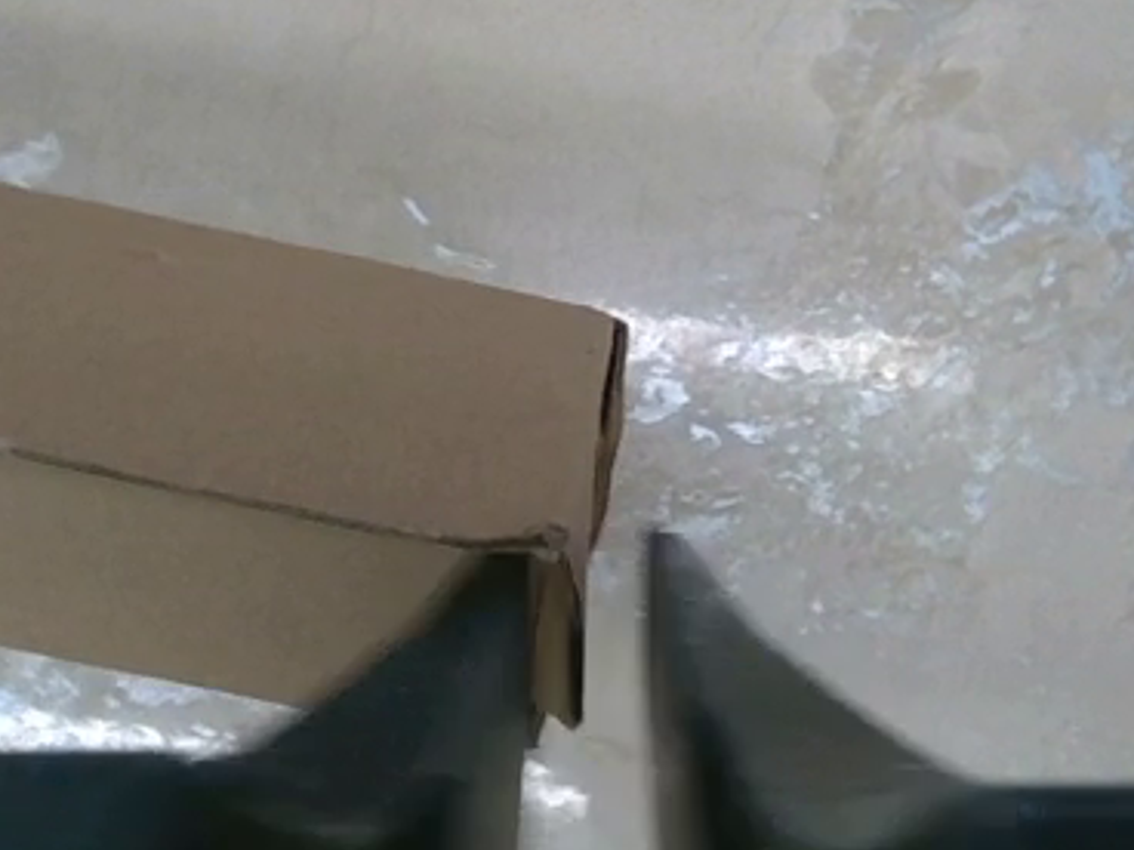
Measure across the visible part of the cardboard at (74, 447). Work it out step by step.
Actual span ≈ 6.2 cm
Opposite edges: (33, 648), (124, 211)
Apparent span = √((124 - 33)² + (648 - 211)²) = 446 px
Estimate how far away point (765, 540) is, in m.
0.35
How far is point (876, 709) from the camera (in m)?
0.35
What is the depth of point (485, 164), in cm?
34.9
